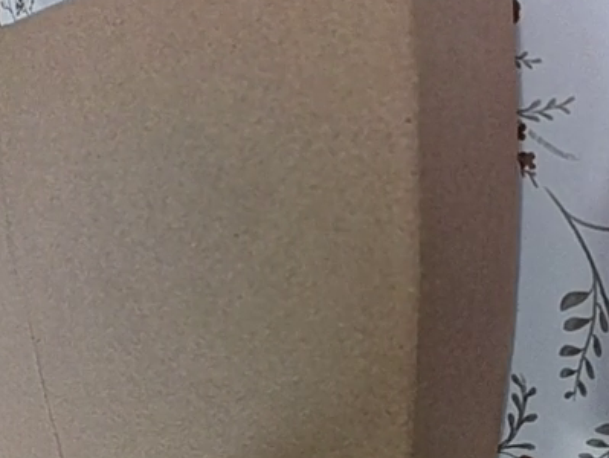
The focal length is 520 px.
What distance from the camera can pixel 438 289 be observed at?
7.4 cm

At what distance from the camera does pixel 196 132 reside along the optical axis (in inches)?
3.27

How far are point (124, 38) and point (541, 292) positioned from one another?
10.0 cm

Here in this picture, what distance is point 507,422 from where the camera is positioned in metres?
0.11

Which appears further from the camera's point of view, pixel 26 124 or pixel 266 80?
pixel 26 124

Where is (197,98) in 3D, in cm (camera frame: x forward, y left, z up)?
(8.2, 1.7, 2.1)

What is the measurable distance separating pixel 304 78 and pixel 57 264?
7.6 cm

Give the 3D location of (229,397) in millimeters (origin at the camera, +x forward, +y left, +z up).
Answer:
(88, 13, -30)

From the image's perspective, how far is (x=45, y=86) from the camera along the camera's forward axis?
0.10 metres

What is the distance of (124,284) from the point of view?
3.90 inches

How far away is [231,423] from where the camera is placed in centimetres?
8.9

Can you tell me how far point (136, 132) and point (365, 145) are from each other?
0.04 m

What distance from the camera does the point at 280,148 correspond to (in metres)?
0.07

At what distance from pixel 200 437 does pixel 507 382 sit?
69 mm

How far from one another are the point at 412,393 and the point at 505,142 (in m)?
0.05

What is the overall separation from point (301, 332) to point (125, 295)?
0.135 feet

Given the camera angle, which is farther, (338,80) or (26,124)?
(26,124)

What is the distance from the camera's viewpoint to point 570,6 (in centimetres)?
9.4

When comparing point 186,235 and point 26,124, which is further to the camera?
point 26,124

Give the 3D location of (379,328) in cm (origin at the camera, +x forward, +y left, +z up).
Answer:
(7.2, -1.1, -1.4)

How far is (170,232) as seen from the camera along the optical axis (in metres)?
0.09
